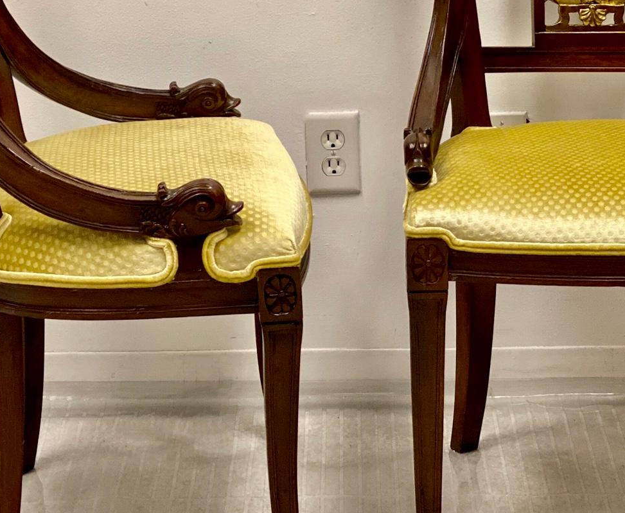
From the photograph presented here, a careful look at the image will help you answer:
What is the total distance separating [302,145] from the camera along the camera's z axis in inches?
67.4

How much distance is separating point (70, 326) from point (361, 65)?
635 mm

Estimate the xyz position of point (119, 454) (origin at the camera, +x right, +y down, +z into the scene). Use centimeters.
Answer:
(-29, 29, 171)

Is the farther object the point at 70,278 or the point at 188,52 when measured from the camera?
the point at 188,52

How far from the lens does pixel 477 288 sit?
5.13ft

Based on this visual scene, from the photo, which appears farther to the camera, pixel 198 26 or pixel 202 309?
pixel 198 26

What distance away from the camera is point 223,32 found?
1653 mm

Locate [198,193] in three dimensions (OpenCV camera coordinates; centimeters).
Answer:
(-12, -6, 116)

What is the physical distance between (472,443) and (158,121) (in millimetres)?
659

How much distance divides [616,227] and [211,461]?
2.43ft

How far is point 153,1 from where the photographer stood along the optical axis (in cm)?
164

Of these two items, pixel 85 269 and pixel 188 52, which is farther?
pixel 188 52

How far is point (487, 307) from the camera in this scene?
1579 millimetres

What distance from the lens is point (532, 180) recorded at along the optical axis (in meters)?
1.28

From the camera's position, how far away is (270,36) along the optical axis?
5.43ft

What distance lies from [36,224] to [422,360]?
46 centimetres

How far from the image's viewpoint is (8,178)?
1182 mm

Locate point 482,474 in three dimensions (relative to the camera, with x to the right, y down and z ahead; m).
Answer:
(0.24, 0.31, 1.62)

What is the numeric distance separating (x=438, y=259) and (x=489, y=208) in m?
0.08

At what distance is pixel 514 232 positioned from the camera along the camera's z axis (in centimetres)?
124

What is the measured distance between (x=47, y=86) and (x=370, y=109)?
1.59 feet
